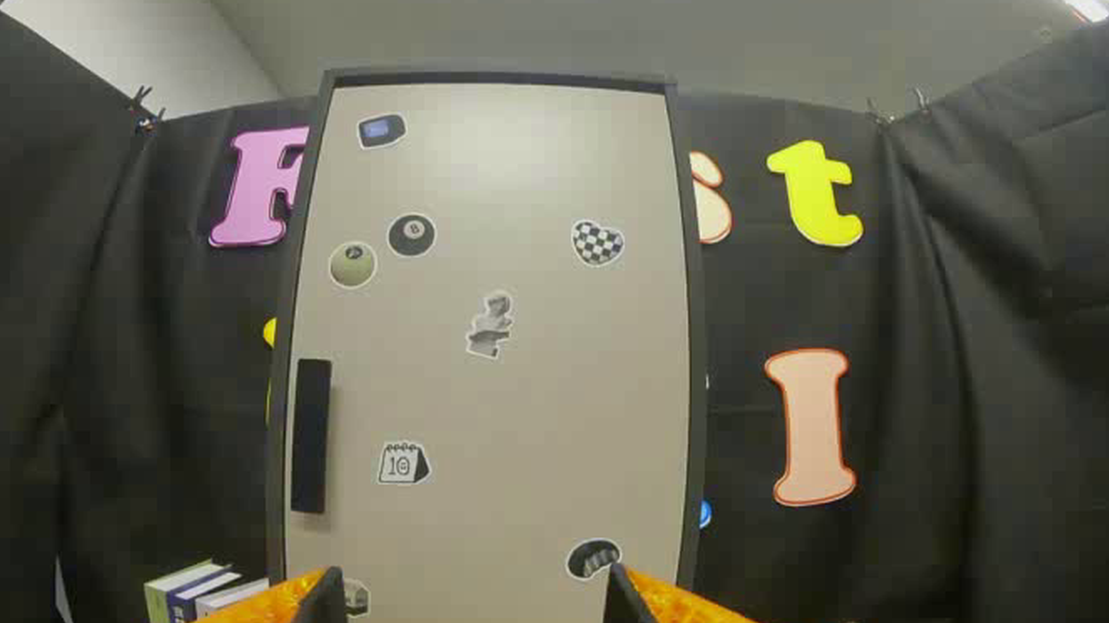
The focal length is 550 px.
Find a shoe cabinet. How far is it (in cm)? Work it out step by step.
Pixel: (496, 403)
Edge pixels: (277, 420), (700, 435)
Size in the image = √((700 − 277)² + (435 − 420)²) = 423 px
Physical size ≈ 37.3 cm
Depth = focal length × physical size / size in the image = 550 × 37.3 / 423 = 48.5 cm
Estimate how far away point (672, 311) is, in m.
0.464
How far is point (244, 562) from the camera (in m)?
0.815
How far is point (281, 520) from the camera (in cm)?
45.3
